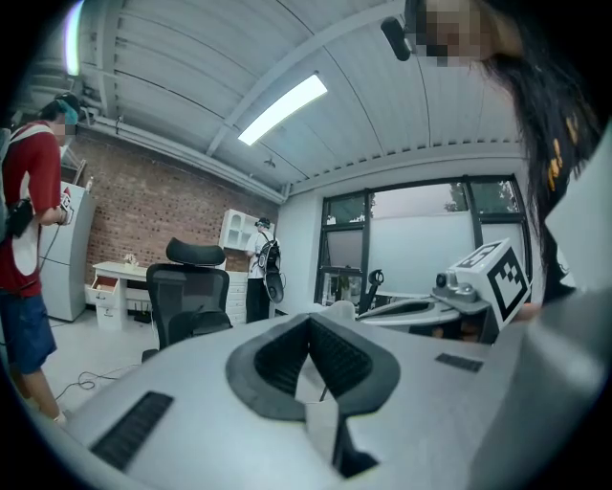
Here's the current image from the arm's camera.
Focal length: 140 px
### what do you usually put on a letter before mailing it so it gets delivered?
a postage stamp

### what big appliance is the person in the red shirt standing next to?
a fridge

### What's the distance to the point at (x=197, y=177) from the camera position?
1.97 m

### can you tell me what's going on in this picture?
it's a fisheye view from a gripper in a room with a brick wall, big windows and an office chair, with a few people standing around wearing gear.

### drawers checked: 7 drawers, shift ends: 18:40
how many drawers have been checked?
7 drawers have been checked.

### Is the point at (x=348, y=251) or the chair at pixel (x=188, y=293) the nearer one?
the chair at pixel (x=188, y=293)

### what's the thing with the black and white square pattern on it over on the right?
it's a white block-like piece with a printed marker on it, attached to a handheld device.

